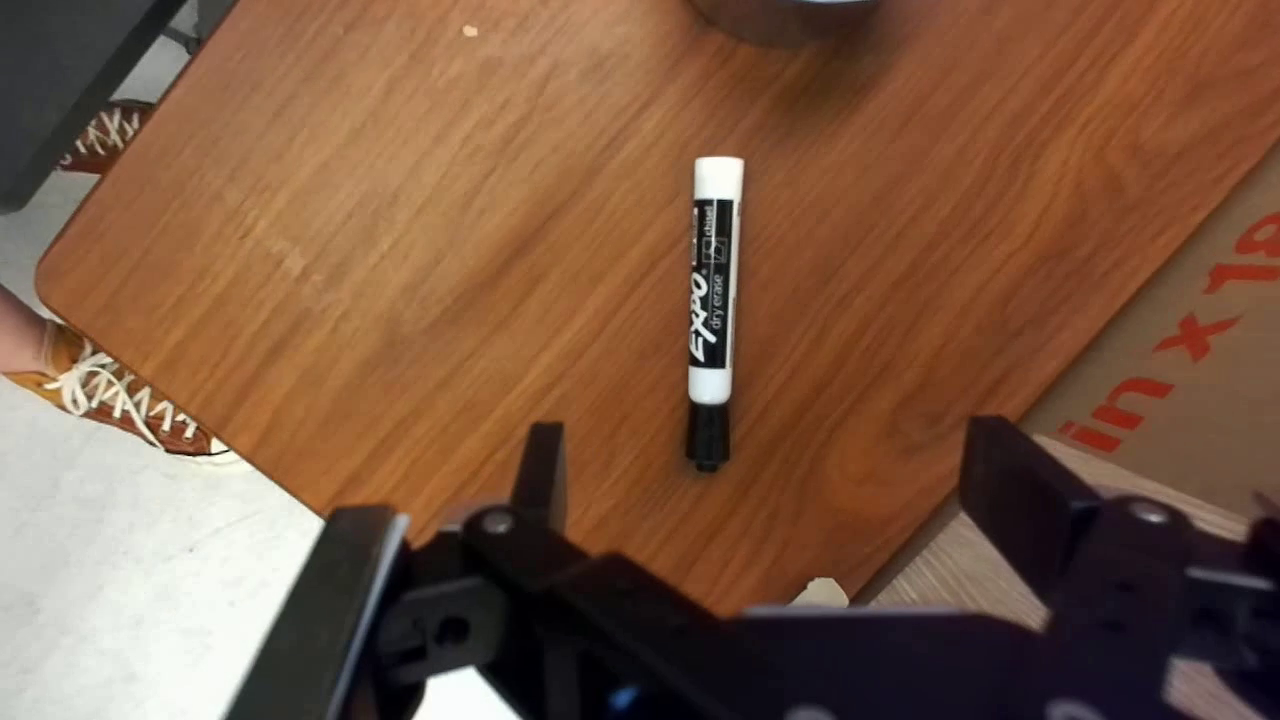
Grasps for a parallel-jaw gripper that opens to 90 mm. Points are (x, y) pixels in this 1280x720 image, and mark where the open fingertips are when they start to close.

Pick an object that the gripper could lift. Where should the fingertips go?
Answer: [[660, 318], [760, 321]]

